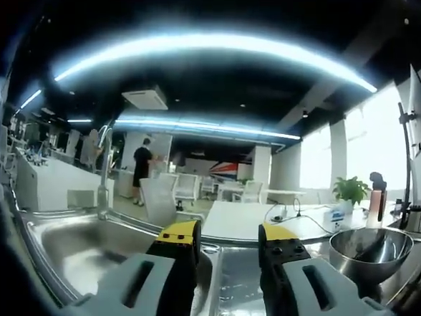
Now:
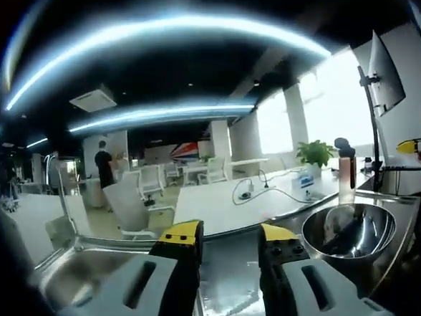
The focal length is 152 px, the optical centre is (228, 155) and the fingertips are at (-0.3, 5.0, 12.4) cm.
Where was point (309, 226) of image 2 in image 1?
[334, 244]
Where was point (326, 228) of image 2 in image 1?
[350, 245]
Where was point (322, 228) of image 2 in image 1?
[346, 245]
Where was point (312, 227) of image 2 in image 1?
[337, 245]
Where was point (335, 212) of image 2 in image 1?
[360, 232]
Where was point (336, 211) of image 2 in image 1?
[361, 232]
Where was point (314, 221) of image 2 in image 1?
[339, 239]
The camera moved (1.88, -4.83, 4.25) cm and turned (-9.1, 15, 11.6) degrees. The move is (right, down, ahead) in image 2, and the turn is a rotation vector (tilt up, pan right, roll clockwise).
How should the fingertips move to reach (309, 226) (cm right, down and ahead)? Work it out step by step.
Match in image 1: (334, 244)
Lens distortion: too large to triangulate
Estimated depth ≈ 25.9 cm
Right of the camera ≈ 16.9 cm
Down from the camera ≈ 14.9 cm
Offset = (right, down, depth) - fingertips = (16.9, 14.9, 25.9) - (-0.3, 5.0, 12.4) = (17.2, 9.9, 13.5) cm
Between the fingers? no
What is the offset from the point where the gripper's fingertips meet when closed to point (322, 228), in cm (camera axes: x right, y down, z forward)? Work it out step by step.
Match in image 1: (346, 245)
Lens distortion: too large to triangulate
Estimated depth ≈ 25.2 cm
Right of the camera ≈ 20.1 cm
Down from the camera ≈ 15.6 cm
Offset = (right, down, depth) - fingertips = (20.1, 15.6, 25.2) - (-0.3, 5.0, 12.4) = (20.4, 10.6, 12.8) cm
Between the fingers? no
